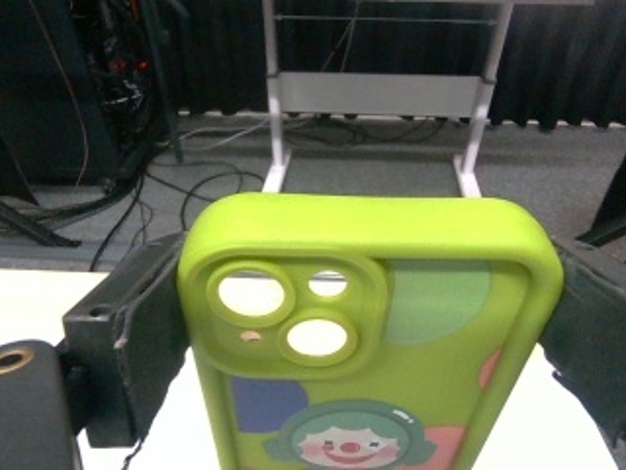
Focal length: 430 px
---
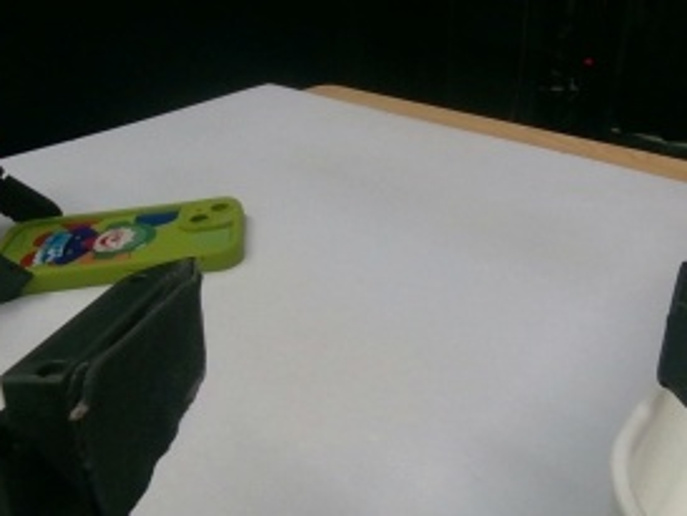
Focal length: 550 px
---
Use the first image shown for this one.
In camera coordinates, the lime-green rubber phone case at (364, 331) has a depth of 0.08 m.
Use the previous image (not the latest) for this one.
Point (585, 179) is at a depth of 1.75 m.
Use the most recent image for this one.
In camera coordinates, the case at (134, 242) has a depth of 0.35 m.
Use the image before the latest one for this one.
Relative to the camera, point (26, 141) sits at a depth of 1.31 m.
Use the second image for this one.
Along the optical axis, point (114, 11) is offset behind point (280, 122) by 0.55 m.
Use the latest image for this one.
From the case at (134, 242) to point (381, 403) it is 0.20 m.
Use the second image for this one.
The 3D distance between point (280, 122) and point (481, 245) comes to 0.30 m.
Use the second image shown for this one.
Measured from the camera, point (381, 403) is 0.23 m away.
